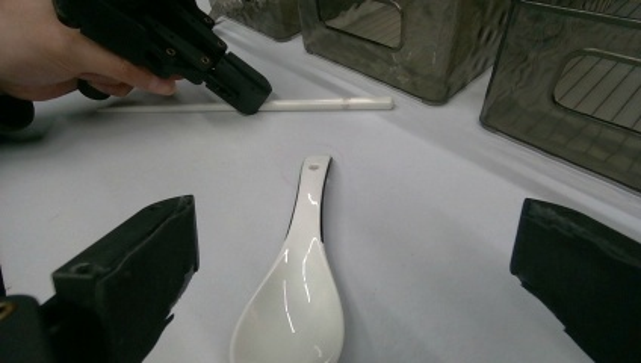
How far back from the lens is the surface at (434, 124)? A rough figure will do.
22 centimetres

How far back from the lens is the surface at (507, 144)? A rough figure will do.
19 centimetres

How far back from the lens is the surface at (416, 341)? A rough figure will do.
13 centimetres

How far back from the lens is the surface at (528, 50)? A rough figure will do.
16 centimetres

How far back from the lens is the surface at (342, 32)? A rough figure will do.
25 centimetres

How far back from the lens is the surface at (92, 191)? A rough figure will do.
22 centimetres

